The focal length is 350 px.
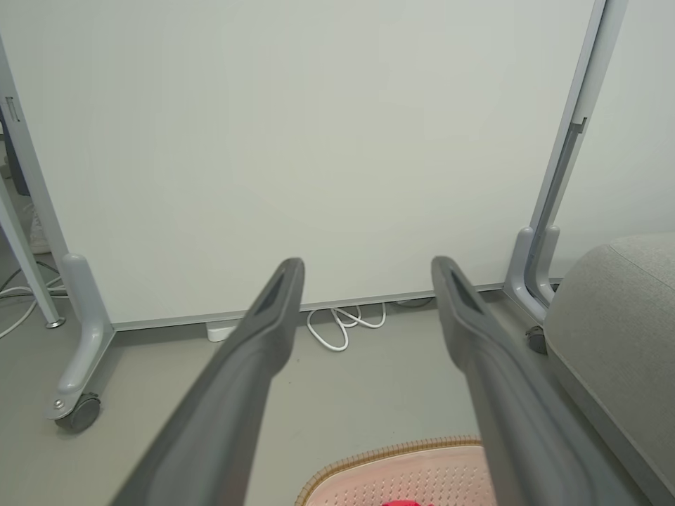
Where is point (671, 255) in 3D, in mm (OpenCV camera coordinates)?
(507, 5, 455)

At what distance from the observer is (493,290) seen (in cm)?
96.8

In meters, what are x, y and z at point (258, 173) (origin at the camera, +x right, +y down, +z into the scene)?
(-0.141, -0.145, 0.639)

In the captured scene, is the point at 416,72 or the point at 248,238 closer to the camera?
the point at 416,72

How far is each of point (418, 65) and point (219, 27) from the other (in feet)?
1.063

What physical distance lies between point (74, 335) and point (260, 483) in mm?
585

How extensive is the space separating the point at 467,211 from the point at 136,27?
673 mm

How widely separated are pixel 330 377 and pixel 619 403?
50.6 cm

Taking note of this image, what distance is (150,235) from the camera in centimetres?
67.0

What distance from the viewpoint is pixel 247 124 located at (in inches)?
23.41

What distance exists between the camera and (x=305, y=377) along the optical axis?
0.721 meters

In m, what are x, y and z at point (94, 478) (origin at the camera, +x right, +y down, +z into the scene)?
(-0.373, 0.349, 0.561)

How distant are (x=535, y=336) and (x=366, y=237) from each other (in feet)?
1.523

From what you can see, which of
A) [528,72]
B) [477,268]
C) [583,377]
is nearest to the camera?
[583,377]

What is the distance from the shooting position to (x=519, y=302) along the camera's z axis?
826mm

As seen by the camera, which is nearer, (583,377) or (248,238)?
(583,377)

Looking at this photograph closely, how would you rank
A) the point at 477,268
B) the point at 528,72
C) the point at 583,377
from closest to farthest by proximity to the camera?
the point at 583,377 < the point at 528,72 < the point at 477,268

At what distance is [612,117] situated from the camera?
0.674m

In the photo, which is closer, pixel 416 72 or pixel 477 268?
pixel 416 72

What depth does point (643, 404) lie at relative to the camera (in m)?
0.424

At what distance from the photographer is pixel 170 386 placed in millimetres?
711

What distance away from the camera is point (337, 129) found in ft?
2.029

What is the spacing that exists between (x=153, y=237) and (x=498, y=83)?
713 millimetres
